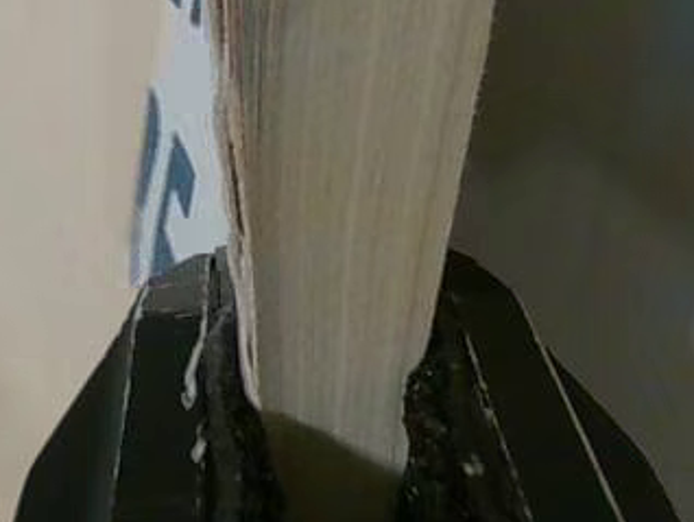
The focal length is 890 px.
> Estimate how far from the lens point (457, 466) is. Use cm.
6.6cm.
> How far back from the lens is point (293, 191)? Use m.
0.062m.
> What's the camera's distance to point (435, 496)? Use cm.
6.7cm.
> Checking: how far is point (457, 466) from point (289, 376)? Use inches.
0.5in.
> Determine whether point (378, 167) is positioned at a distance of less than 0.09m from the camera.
Yes.
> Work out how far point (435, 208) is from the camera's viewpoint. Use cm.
6.5cm.
